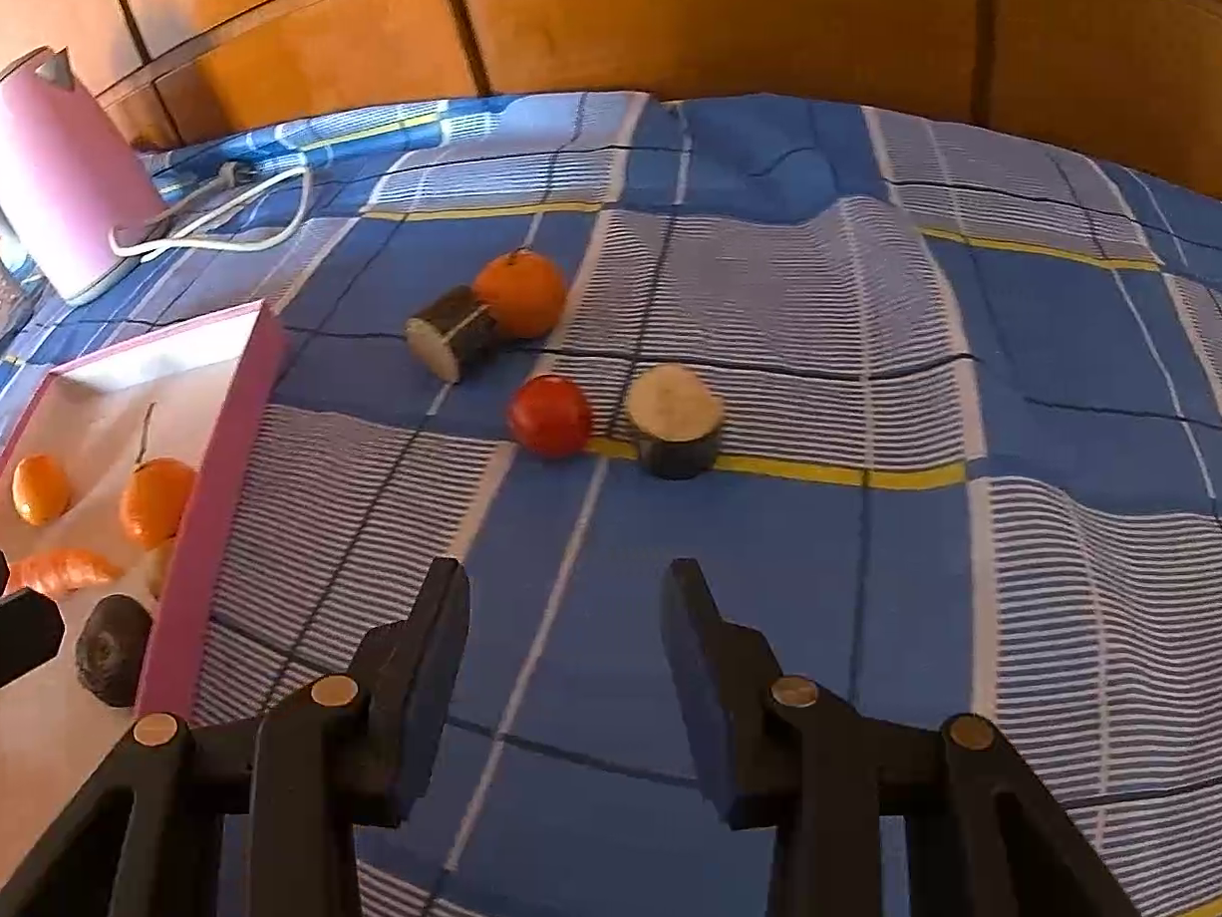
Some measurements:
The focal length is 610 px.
Swiping on a touchscreen showing this image from the large orange @ (523, 284) straight over to the pink kettle, would the swipe go left or right?

Left

To guide a person at the camera from the pink kettle to the large orange @ (523, 284), do I say go right or left?

Right

Rejecting the object shown higher in the frame, which of the red tomato @ (551, 419) or the pink kettle would be chosen?

The red tomato

If depth is the z coordinate along the optical axis, pointing away from the lens, is the depth of the small orange @ (157, 490) lower than that of the pink kettle?

Yes

Printing this photo line by line beginning at the top, would the small orange @ (157, 490) start printing earlier than the large orange @ (523, 284)?

No

